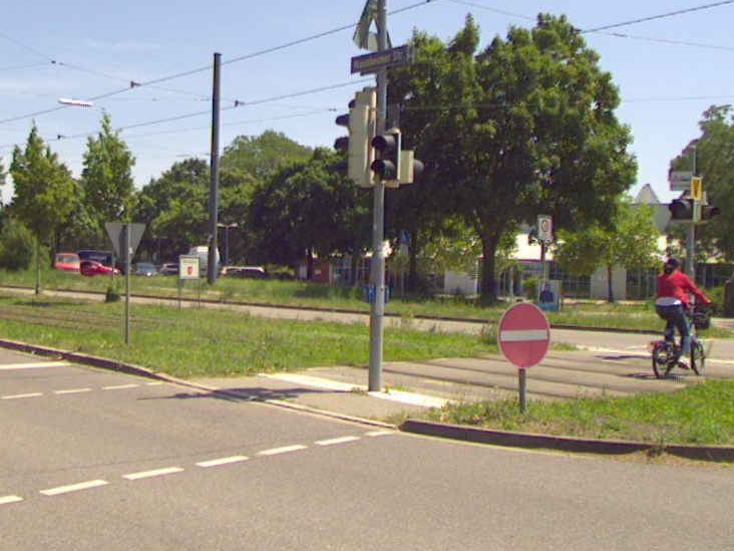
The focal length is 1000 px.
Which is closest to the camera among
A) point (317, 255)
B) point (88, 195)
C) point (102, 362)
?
point (102, 362)

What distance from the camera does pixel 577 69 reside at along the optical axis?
46.0 m

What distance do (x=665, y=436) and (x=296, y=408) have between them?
360 centimetres

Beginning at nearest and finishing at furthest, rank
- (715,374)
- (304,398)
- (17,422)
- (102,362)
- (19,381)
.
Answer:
(17,422) < (304,398) < (19,381) < (102,362) < (715,374)

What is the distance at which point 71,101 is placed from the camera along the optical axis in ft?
137

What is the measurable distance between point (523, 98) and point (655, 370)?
2831cm

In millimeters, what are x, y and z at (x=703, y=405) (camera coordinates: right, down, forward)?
(3428, 1311, 11206)

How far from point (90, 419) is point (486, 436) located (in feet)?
12.1

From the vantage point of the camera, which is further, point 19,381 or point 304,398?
point 19,381

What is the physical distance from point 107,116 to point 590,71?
2257 centimetres

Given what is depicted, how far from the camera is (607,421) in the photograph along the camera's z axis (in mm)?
9420

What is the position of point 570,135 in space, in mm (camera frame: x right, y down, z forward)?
(8254, -5590, 43739)

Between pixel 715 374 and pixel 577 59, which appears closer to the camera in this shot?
pixel 715 374

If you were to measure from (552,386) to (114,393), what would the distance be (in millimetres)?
5600

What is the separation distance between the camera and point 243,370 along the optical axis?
13.4m

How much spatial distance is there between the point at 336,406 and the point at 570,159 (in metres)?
34.3

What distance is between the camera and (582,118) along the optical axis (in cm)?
4419

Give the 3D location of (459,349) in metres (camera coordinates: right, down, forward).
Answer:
(1.59, 1.28, 18.41)

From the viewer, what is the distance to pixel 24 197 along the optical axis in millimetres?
37275

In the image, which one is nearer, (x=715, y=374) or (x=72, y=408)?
(x=72, y=408)

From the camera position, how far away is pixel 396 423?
31.7 ft

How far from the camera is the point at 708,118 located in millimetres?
80120

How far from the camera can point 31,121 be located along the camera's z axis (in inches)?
1495
